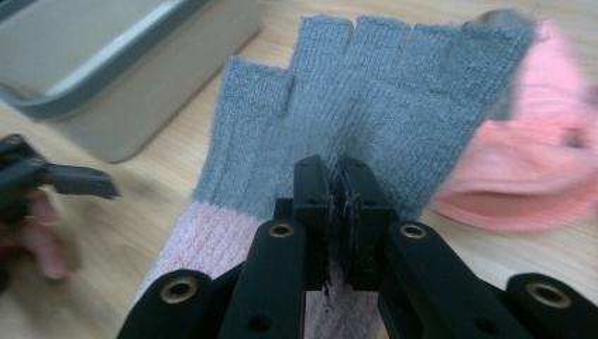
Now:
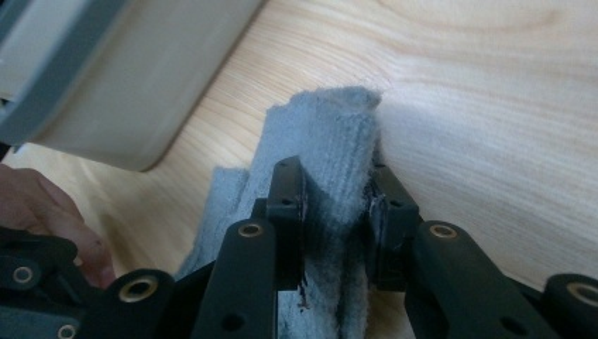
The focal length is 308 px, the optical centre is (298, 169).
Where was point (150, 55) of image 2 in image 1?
[155, 79]
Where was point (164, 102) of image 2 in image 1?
[152, 113]
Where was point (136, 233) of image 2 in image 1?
[108, 208]
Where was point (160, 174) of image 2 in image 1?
[133, 166]
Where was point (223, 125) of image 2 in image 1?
[194, 135]
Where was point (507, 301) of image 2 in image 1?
on the gripper
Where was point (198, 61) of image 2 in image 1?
[180, 91]
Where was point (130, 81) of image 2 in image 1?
[138, 93]
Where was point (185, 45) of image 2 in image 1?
[176, 79]
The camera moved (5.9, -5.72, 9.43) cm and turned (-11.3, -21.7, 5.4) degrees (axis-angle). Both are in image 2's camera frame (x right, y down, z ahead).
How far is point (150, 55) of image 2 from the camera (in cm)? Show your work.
Same point in image 1: (155, 79)
Lens distortion: small
Without the rotation = (155, 79) rotated by (11.3, 21.7, -5.4) degrees = (265, 29)
Disparity in x = 265 - 150 = 115 px
Pixels from centre = 265 - 298 = -33 px
Depth = (focal length · move right - pixels from centre · move ahead) / disparity = (308 · 5.9 - (-33) · 9.43) / 115 = (1817.2 - (-311.19)) / 115 = 2128.39 / 115 = 18.5 cm
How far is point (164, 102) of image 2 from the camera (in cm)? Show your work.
Same point in image 1: (152, 113)
Lens distortion: small
Without the rotation = (152, 113) rotated by (11.3, 21.7, -5.4) degrees = (268, 64)
Disparity in x = 268 - 164 = 104 px
Pixels from centre = 268 - 298 = -30 px
Depth = (focal length · move right - pixels from centre · move ahead) / disparity = (308 · 5.9 - (-30) · 9.43) / 104 = (1817.2 - (-282.9)) / 104 = 2100.1 / 104 = 20.2 cm
